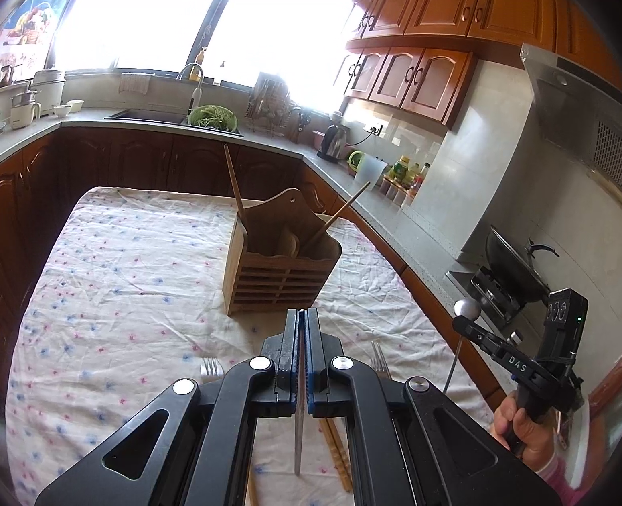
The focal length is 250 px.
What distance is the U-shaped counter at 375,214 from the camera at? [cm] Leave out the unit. 88.2
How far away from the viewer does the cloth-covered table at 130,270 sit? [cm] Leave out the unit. 32.5
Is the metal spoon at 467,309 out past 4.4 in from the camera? Yes.
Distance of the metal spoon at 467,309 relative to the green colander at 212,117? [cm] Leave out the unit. 154.5
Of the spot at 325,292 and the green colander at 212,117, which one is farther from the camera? green colander at 212,117
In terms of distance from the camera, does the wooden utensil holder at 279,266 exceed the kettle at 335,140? No.
